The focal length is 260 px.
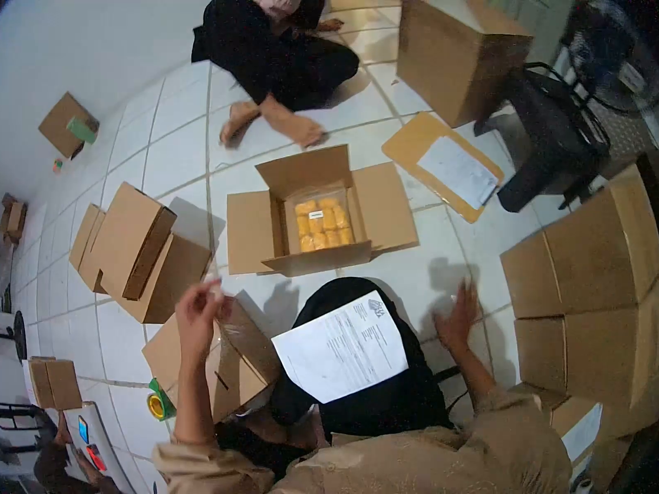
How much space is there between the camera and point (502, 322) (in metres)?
0.497

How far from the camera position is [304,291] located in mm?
587

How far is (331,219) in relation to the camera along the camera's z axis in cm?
58.9

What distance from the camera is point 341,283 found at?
1.549ft

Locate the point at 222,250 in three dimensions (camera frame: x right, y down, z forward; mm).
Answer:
(-284, 8, 633)

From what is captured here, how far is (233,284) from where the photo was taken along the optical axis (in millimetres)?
596

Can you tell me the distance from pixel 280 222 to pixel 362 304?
318mm

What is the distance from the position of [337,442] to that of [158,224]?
0.535 m

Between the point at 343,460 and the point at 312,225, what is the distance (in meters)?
0.478

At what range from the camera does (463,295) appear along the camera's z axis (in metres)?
0.471

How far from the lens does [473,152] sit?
624 millimetres

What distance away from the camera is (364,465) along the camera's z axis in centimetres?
20.6

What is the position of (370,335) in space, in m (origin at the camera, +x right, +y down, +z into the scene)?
(0.067, 0.143, 0.391)

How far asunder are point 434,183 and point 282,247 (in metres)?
0.431

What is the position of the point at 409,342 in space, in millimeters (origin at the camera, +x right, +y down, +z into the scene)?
(165, 195, 476)

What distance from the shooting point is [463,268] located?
56.6 centimetres
